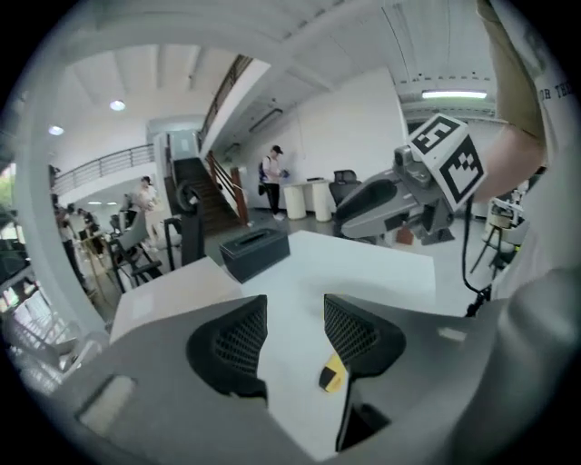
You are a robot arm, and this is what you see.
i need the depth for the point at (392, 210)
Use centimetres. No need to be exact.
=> 13 centimetres
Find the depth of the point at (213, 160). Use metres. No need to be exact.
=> 3.67 metres
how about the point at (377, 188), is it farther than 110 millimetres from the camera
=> yes
